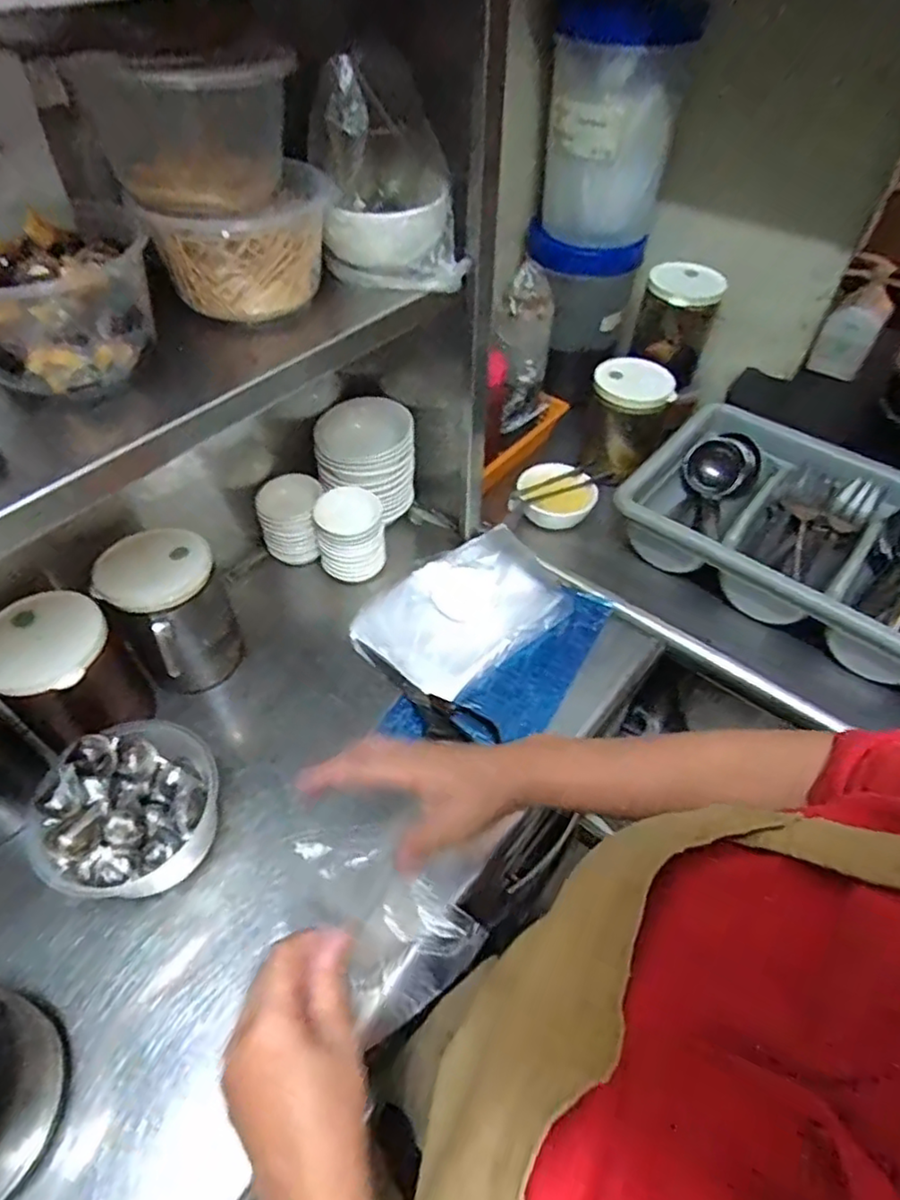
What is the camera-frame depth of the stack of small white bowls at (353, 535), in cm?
73.0
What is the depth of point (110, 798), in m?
0.479
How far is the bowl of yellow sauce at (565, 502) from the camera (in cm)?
81.4
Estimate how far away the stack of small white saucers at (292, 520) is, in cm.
75.4
